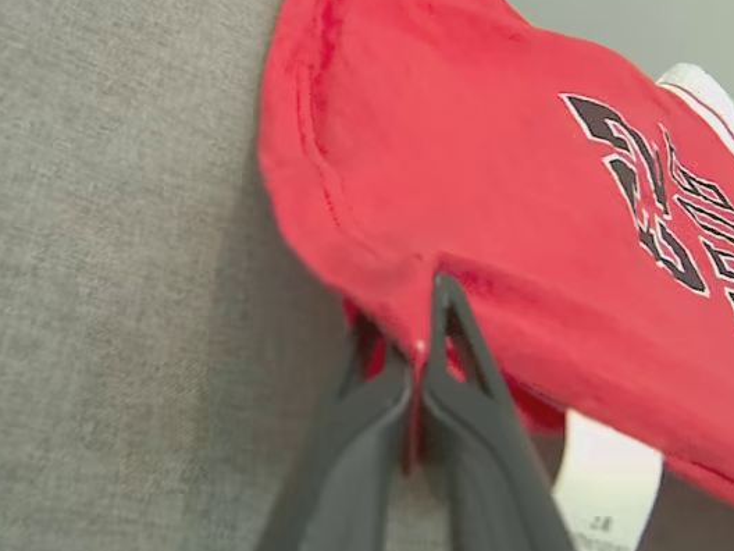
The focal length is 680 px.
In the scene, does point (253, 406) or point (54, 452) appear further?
point (253, 406)

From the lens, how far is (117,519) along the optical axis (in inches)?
5.09

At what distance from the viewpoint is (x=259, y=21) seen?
22.3 centimetres

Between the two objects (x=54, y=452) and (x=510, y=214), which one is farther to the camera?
(x=510, y=214)

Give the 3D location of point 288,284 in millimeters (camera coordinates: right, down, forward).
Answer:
(-20, 2, 175)

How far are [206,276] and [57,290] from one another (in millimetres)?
33

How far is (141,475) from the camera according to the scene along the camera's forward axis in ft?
0.442

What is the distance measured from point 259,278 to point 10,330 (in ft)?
0.188

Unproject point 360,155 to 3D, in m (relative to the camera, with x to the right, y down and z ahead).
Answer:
(-0.002, -0.032, 0.180)

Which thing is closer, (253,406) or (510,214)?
(253,406)

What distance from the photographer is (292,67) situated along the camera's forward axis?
198 millimetres

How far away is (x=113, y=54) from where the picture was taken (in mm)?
180

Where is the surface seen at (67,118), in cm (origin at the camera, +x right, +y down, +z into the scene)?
(-7.1, -3.7, 16.2)

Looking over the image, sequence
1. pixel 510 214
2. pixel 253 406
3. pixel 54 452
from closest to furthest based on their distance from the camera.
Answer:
pixel 54 452, pixel 253 406, pixel 510 214

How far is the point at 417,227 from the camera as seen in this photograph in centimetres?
16.8

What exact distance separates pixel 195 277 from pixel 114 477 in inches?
1.92

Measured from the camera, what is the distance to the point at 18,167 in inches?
5.85

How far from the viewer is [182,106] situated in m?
0.184

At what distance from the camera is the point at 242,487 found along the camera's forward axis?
14.5 centimetres

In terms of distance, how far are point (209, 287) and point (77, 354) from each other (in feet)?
0.112

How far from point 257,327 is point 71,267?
0.043 metres

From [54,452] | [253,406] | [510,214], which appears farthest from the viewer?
[510,214]

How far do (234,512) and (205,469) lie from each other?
1.1cm
